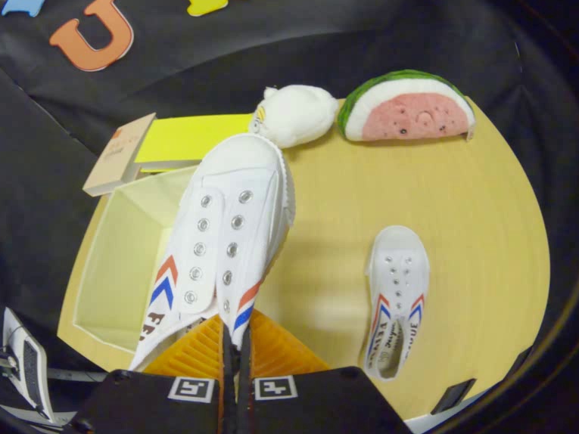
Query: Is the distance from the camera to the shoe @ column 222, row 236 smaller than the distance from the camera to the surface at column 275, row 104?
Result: yes
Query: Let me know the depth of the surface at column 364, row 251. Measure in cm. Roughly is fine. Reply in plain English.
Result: From the lens, the surface at column 364, row 251 is about 37 cm away.
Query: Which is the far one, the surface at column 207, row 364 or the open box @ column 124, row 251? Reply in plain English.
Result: Between the surface at column 207, row 364 and the open box @ column 124, row 251, the greater distance from the camera belongs to the open box @ column 124, row 251.
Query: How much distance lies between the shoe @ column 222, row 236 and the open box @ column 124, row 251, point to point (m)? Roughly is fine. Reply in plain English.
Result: The 3D distance between the shoe @ column 222, row 236 and the open box @ column 124, row 251 comes to 0.33 m.
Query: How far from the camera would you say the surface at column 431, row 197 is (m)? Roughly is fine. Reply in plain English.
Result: The range from the camera to the surface at column 431, row 197 is 0.38 m.
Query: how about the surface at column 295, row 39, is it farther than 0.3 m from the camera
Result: yes
